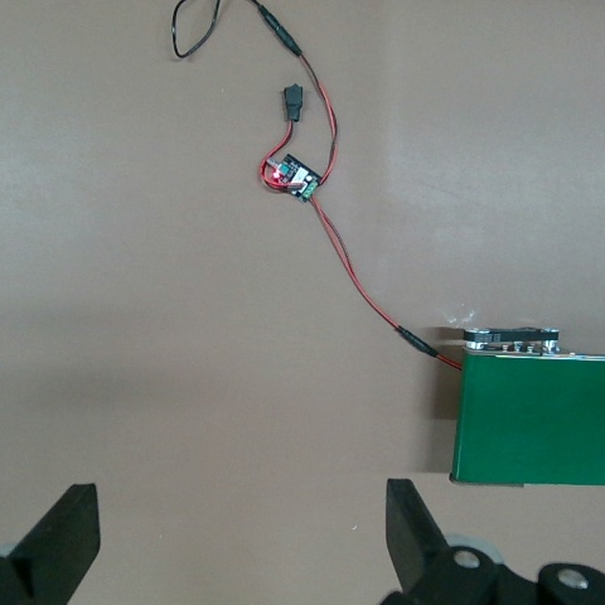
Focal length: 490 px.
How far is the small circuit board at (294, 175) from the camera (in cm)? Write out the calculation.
Real size ≈ 5.0 cm
Edge pixels: (277, 164), (313, 189)
Size in pixels = √((313 - 277)² + (189 - 164)²) = 44 px
Distance = focal length × real size / size in pixels = 490 × 5.0 / 44 = 55.7 cm
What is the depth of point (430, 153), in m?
0.572
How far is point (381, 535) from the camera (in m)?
0.636
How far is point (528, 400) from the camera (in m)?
0.546
